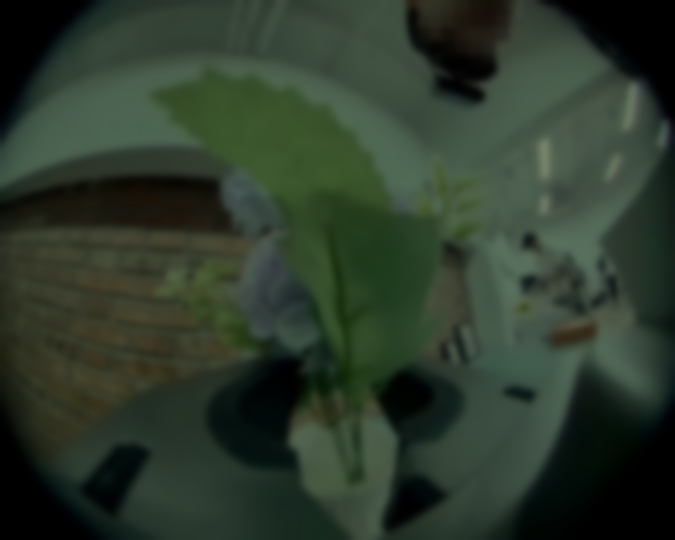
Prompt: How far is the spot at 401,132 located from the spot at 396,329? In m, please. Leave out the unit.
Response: 1.419

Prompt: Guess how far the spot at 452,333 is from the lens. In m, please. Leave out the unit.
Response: 0.667

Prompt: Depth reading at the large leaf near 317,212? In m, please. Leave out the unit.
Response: 0.057

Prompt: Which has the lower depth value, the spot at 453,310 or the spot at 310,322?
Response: spot at 310,322

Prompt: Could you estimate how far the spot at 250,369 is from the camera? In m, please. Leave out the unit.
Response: 0.067

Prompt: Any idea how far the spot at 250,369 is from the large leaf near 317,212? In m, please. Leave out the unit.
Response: 0.081

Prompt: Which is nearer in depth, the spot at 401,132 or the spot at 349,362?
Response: spot at 349,362

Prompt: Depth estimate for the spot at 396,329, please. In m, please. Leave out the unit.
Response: 0.064

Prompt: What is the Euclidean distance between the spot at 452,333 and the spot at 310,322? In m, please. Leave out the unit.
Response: 0.890

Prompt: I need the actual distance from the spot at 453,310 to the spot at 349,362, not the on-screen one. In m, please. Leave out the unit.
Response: 0.919

